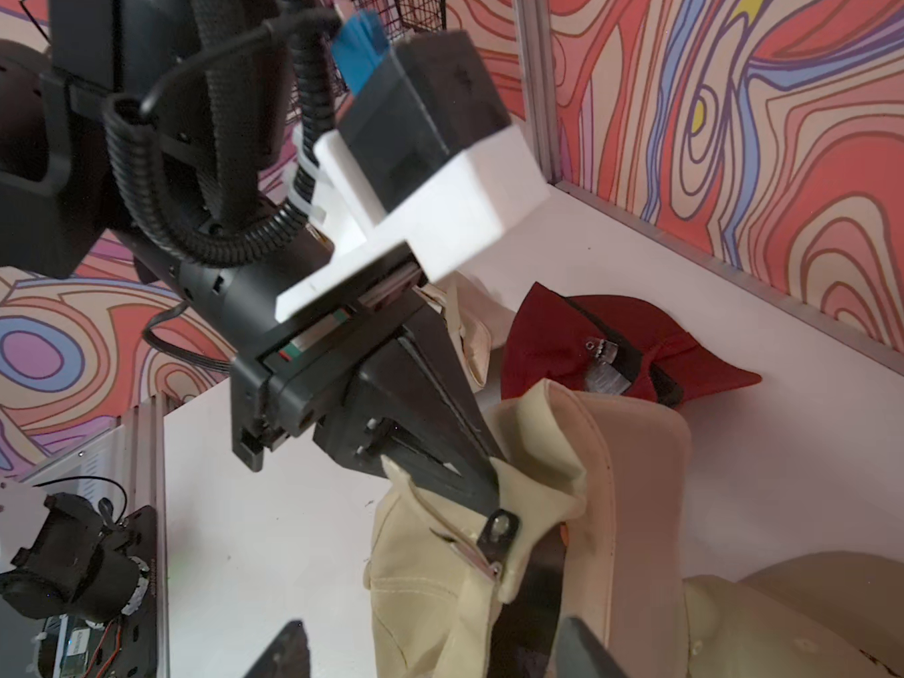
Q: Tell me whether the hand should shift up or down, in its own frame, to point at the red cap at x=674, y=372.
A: Down.
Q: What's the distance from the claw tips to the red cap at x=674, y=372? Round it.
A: 40 cm.
